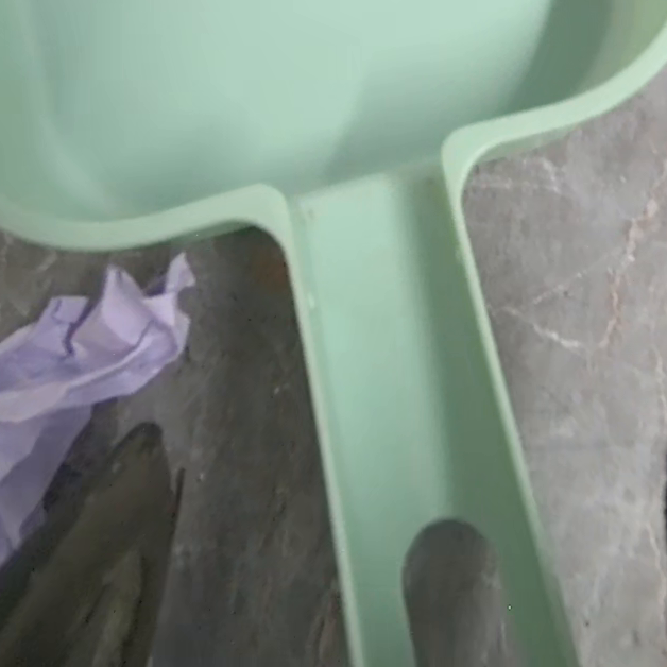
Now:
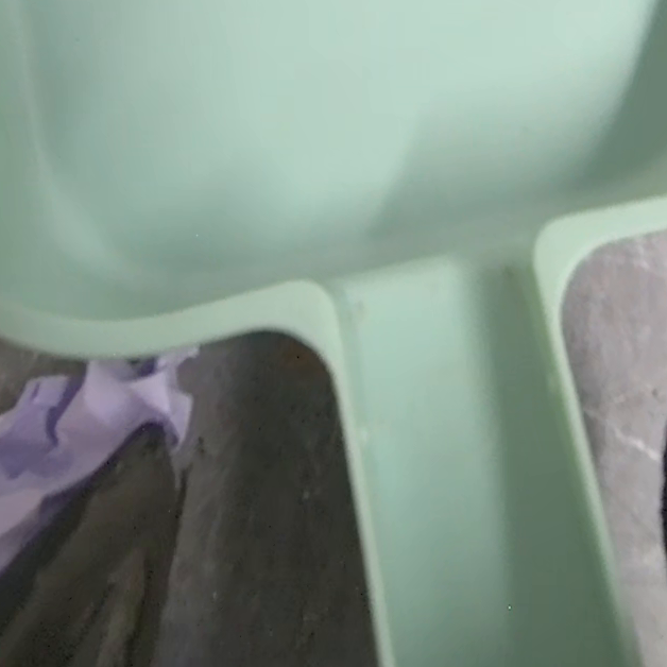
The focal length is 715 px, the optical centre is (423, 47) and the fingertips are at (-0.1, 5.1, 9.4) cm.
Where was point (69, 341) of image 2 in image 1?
[79, 238]
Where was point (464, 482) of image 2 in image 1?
[396, 345]
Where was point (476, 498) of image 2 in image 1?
[407, 359]
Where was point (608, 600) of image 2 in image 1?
[508, 445]
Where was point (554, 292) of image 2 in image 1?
[458, 184]
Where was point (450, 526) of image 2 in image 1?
[385, 378]
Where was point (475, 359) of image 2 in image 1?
[404, 250]
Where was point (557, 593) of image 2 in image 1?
[473, 439]
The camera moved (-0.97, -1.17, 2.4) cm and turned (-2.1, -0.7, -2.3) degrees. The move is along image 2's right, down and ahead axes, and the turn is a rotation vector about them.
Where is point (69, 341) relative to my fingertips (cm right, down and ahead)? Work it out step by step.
Match in image 1: (79, 238)
Lens distortion: small
With the camera's turn undone = (79, 238) rotated by (2.1, 0.7, 2.3) degrees = (86, 196)
Disparity in y = 196 − 341 = -145 px
Pixels from centre = 196 − 47 = 149 px
Depth = (focal length × move down − pixels from centre × move ahead) / disparity = (715 × (-1.17) − 149 × 2.4) / (-145) = (-836.55 − 357.6) / (-145) = -1194.15 / (-145) = 8.2 cm
Right of the camera ≈ -4.1 cm
Down from the camera ≈ 3.2 cm
Offset = (right, down, depth) − fingertips = (-4.1, 3.2, 8.2) − (-0.1, 5.1, 9.4) = (-4.0, -1.9, -1.2) cm
If I closed now, would that point be between the fingertips? no
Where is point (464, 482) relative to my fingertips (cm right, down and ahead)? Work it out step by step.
Match in image 1: (396, 345)
Lens distortion: small
With the camera's turn undone = (396, 345) rotated by (2.1, 0.7, 2.3) degrees = (394, 313)
Disparity in y = 313 − 482 = -169 px
Pixels from centre = 313 − 47 = 266 px
Depth = (focal length × move down − pixels from centre × move ahead) / disparity = (715 × (-1.17) − 266 × 2.4) / (-169) = (-836.55 − 638.4) / (-169) = -1474.95 / (-169) = 8.7 cm
Right of the camera ≈ 0.5 cm
Down from the camera ≈ 5.0 cm
Offset = (right, down, depth) − fingertips = (0.5, 5.0, 8.7) − (-0.1, 5.1, 9.4) = (0.6, -0.1, -0.7) cm
If I closed now, would that point be between the fingertips? yes
